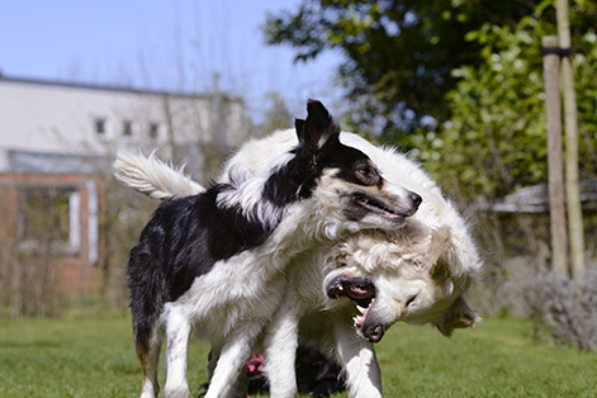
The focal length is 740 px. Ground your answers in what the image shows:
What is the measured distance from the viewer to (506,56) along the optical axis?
38.2ft

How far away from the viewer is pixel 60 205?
48.4 ft

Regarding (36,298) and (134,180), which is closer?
(134,180)

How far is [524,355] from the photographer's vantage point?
772cm

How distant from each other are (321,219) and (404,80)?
457 inches

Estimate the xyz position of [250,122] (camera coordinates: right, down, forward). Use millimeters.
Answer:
(-996, -1583, 15287)

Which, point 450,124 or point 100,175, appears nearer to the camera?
point 450,124

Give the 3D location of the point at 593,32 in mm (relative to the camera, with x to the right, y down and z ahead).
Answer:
(4693, -2647, 11910)

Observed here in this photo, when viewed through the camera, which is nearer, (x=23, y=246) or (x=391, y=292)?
(x=391, y=292)

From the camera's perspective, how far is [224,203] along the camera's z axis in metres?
4.14

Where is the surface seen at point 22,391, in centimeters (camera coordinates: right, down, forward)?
(-224, 156, 591)

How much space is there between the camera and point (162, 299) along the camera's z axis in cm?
446

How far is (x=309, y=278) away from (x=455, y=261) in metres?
0.82

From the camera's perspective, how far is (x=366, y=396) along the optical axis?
4079mm

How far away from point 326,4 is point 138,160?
9.26m

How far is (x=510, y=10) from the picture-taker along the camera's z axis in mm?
13554

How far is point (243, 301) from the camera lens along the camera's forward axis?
4.04m

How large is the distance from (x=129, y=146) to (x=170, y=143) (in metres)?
2.22

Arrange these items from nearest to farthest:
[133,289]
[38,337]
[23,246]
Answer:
[133,289], [38,337], [23,246]

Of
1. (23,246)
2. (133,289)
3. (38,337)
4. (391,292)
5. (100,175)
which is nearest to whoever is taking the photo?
(391,292)

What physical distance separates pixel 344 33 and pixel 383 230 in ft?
33.7

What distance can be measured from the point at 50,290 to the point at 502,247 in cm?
873

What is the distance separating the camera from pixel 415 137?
13.3 meters
